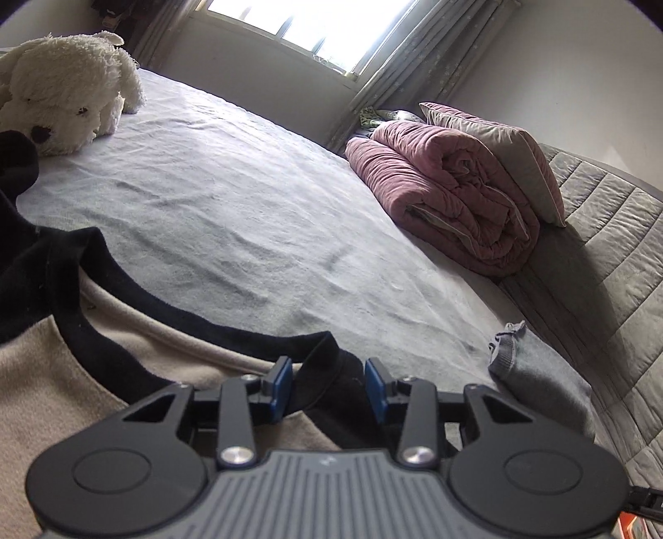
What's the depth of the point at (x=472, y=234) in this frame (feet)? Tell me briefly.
2.5 feet or so.
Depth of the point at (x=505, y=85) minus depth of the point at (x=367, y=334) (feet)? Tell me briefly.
Roughly 3.8 feet.
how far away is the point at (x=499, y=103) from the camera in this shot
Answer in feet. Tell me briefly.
Somewhere near 4.7 feet.
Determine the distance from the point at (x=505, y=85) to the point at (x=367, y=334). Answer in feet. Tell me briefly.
Best guess: 6.9 feet.
